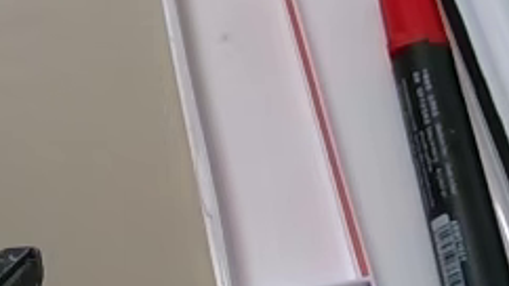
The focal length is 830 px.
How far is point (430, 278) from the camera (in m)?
0.225
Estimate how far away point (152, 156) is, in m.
0.253
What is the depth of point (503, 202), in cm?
22.7
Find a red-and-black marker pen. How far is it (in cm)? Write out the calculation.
Position in the image: (476, 284)
Endpoints: (418, 173), (480, 159)
Size in the image = √((480 − 418)² + (173 − 159)²) = 64 px
True size ≈ 1.7 cm
Distance from the camera = focal length × true size / size in the image = 830 × 1.7 / 64 = 22.0 cm
